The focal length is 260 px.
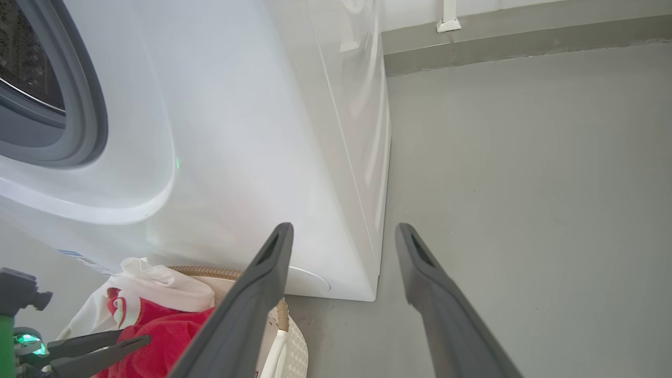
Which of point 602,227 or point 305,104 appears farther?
point 602,227

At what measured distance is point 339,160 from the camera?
0.209 m

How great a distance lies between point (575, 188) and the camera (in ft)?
1.356

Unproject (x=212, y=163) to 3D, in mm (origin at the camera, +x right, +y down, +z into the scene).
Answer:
(-95, -18, 198)

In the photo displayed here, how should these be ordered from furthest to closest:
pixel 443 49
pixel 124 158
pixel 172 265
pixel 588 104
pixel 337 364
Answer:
pixel 443 49
pixel 588 104
pixel 172 265
pixel 337 364
pixel 124 158

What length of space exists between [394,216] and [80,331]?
481mm

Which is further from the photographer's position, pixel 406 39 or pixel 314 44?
pixel 406 39

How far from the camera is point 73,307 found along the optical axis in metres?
0.543

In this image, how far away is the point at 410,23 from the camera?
849mm

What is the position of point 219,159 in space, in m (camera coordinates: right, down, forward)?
(-0.087, -0.021, 0.194)

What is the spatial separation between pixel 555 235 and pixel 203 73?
1.597ft

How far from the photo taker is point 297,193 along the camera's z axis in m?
0.209

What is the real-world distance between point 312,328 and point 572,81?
0.789 m

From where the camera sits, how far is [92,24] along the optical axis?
0.148 metres

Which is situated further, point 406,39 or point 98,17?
point 406,39

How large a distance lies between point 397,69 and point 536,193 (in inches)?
21.54

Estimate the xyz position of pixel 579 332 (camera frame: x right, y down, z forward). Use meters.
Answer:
(0.295, 0.174, 0.288)

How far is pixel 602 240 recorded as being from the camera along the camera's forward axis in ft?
1.141

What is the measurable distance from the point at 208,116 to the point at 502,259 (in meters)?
0.418

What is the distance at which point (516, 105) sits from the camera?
585 millimetres

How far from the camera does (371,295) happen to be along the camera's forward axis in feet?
1.156

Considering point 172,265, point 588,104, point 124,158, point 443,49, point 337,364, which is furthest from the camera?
point 443,49

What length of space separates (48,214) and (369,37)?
512 mm
